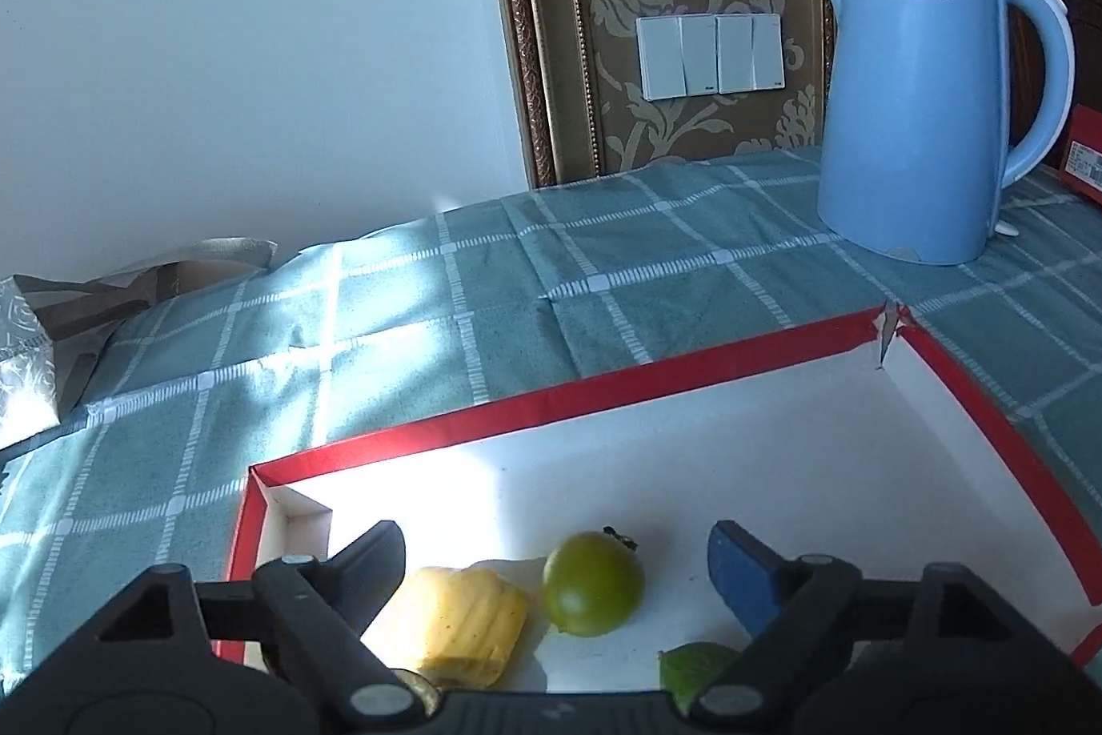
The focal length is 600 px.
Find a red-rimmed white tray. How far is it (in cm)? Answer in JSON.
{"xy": [1001, 429], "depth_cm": 20.0}
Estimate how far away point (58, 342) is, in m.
0.343
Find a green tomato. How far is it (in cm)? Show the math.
Position in the image: (595, 583)
Opposite edges: (541, 592), (643, 574)
Size in pixels = sqrt((643 - 541)^2 + (592 - 574)^2) = 104 px
Actual size: about 3.4 cm
Distance = focal length * actual size / size in pixels = 600 * 3.4 / 104 = 19.6 cm
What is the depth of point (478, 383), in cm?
32.0
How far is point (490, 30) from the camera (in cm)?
49.5
